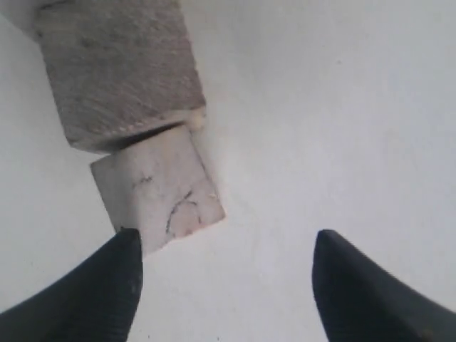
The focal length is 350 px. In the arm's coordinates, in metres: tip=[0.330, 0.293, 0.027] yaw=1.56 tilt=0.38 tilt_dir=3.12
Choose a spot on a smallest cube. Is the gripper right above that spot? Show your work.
Smallest cube: at (158, 193)
Spot straight below the gripper: (222, 225)
Error right in the image: about -0.024 m
Error up in the image: about 0.019 m
Image right, in the arm's axes = (cos(yaw), sin(yaw)) = (cos(1.56), sin(1.56)) = (0.011, 1.000)
Image up, in the arm's axes = (-sin(yaw), cos(yaw)) = (-1.000, 0.011)
Move = error right * image right + error up * image up = -0.024 * (0.011, 1.000) + 0.019 * (-1.000, 0.011) = (-0.019, -0.024) m
New position = tip + move = (0.330, 0.293) + (-0.019, -0.024) = (0.311, 0.269) m
Length of the move = sqrt((-0.019)^2 + (-0.024)^2) = 0.031 m
Lined up (within 0.02 m)? 0.031 >= 0.02, so no
